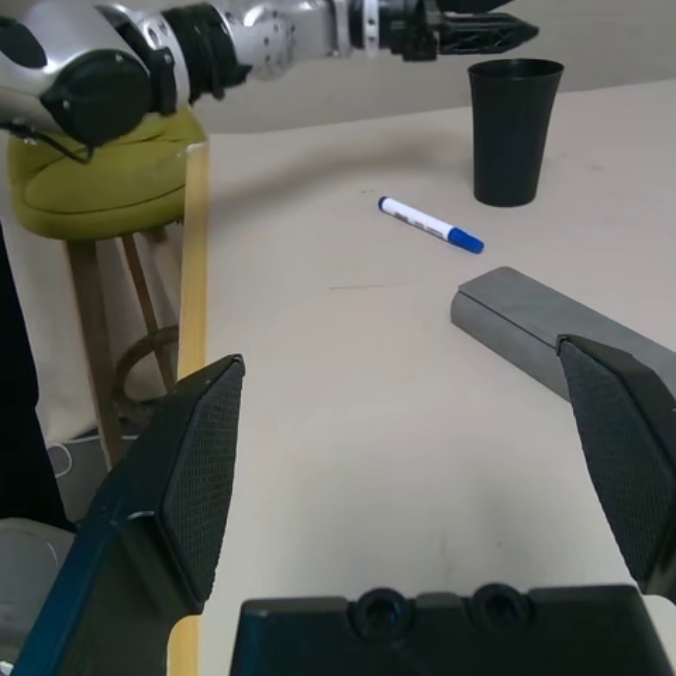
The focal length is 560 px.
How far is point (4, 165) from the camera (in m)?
1.00
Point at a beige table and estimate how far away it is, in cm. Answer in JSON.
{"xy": [340, 407], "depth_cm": 33.1}
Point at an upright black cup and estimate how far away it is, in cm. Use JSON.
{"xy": [514, 110], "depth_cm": 48.3}
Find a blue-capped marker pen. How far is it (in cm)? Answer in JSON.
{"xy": [431, 227], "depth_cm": 50.0}
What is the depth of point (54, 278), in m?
1.14
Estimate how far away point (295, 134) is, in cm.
77.1
